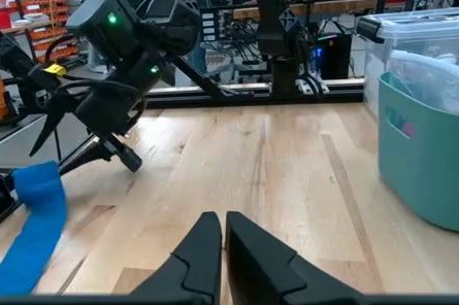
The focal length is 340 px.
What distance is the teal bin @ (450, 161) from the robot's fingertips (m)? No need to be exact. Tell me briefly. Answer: Looks like 0.28 m.
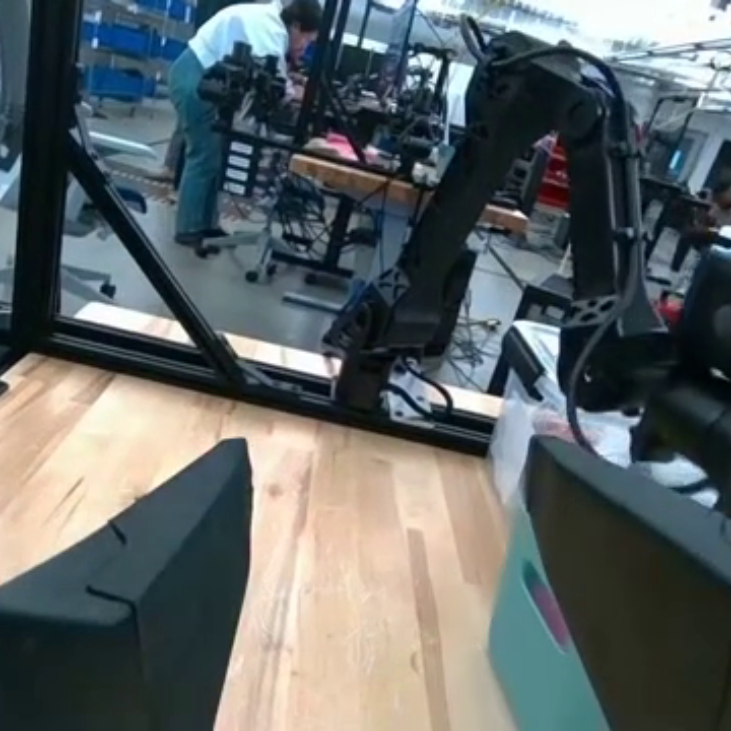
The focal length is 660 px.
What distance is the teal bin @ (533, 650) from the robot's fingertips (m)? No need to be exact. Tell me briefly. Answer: Looks like 0.34 m.
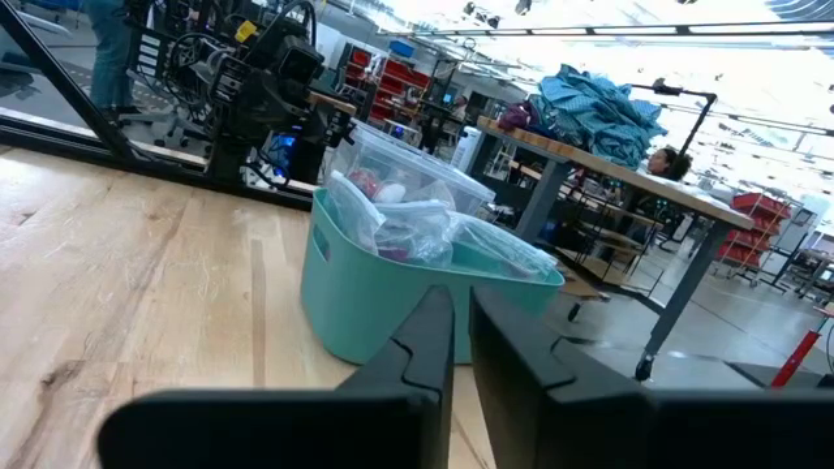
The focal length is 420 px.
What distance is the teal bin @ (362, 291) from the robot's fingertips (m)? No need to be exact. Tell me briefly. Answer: Looks like 0.26 m.
